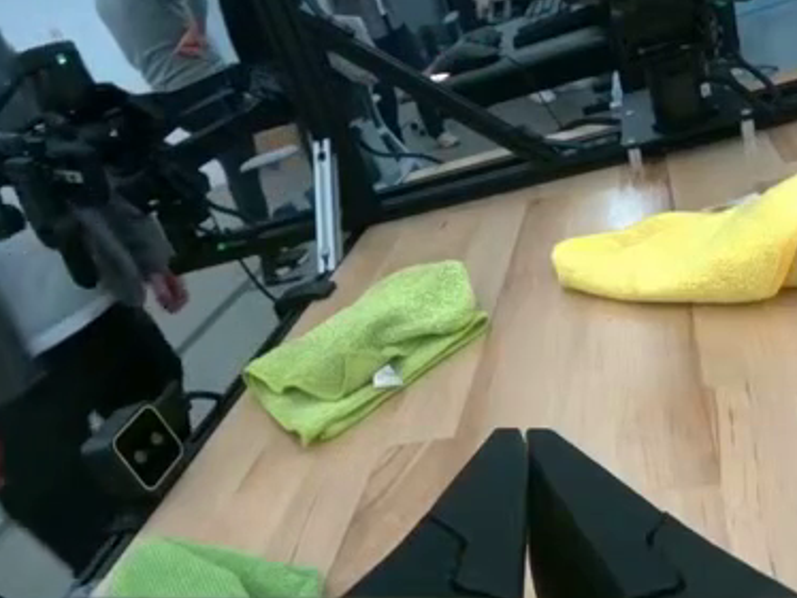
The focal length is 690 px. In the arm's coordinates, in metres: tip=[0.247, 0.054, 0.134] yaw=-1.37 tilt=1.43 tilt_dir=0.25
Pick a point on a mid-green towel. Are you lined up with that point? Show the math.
Mid-green towel: at (416, 318)
Spot straight below the gripper: below the picture
Error right in the picture ~ -0.096 m
Error up in the picture ~ 0.352 m
Picture right, in the arm's axes = (cos(yaw), sin(yaw)) = (cos(-1.37), sin(-1.37)) = (0.199, -0.980)
Picture up, in the arm's axes = (-sin(yaw), cos(yaw)) = (0.980, 0.199)
Move = error right * picture right + error up * picture up = -0.096 * (0.199, -0.980) + 0.352 * (0.980, 0.199) = (0.326, 0.164) m
Goal = tip + move = (0.247, 0.054) + (0.326, 0.164) = (0.573, 0.218) m
Distance to move = sqrt(0.326**2 + 0.164**2) = 0.365 m
Lined up (within 0.02 m)? 0.365 >= 0.02, so no
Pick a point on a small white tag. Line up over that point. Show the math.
Small white tag: at (388, 377)
Spot straight below the gripper: below the picture
Error right in the picture ~ -0.115 m
Error up in the picture ~ 0.298 m
Picture right, in the arm's axes = (cos(yaw), sin(yaw)) = (cos(-1.37), sin(-1.37)) = (0.199, -0.980)
Picture up, in the arm's axes = (-sin(yaw), cos(yaw)) = (0.980, 0.199)
Move = error right * picture right + error up * picture up = -0.115 * (0.199, -0.980) + 0.298 * (0.980, 0.199) = (0.269, 0.172) m
Goal = tip + move = (0.247, 0.054) + (0.269, 0.172) = (0.516, 0.226) m
Distance to move = sqrt(0.269**2 + 0.172**2) = 0.319 m
Lined up already (within 0.02 m)? 0.319 >= 0.02, so no
